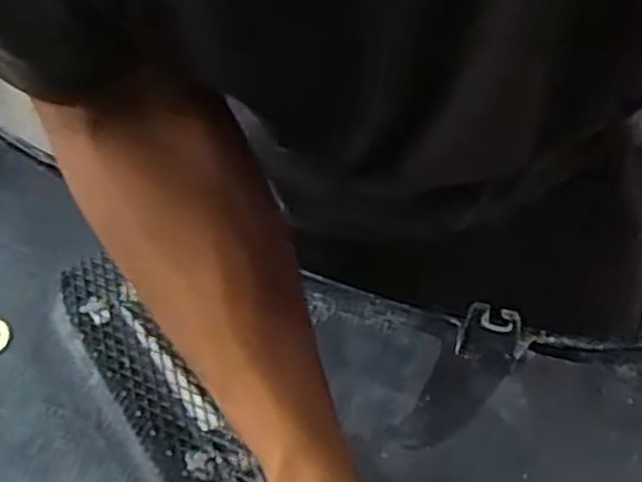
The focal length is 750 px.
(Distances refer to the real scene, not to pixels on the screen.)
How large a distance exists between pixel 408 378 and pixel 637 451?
153 millimetres

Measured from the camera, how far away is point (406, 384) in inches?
20.22

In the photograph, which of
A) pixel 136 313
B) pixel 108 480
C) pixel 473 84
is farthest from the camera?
pixel 136 313

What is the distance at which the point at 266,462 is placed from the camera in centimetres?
35.3

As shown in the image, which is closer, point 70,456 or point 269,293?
point 269,293

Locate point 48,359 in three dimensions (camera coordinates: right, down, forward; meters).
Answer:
(-0.181, 0.079, 0.508)

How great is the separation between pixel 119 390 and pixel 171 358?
0.126 feet

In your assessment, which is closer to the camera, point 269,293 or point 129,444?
point 269,293

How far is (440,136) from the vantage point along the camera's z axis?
36.9 centimetres

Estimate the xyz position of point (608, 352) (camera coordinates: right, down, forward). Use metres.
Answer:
(0.196, 0.076, 0.503)

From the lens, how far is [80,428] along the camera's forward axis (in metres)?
0.486

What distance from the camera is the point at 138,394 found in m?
0.501

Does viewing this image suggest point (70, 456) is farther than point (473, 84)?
Yes

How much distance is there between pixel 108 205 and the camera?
12.98 inches

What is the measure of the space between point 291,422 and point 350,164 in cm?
13.2

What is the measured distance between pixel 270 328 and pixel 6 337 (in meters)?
0.242

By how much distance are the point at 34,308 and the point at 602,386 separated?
0.390 metres

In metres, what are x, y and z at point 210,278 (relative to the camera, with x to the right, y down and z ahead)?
(-0.050, 0.017, 0.341)

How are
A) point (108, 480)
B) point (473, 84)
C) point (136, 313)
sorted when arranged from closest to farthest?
point (473, 84) < point (108, 480) < point (136, 313)

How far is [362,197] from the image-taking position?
44.8 cm

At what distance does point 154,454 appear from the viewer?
1.582 ft

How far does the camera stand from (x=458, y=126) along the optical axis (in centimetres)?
36.3

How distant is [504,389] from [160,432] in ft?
0.753
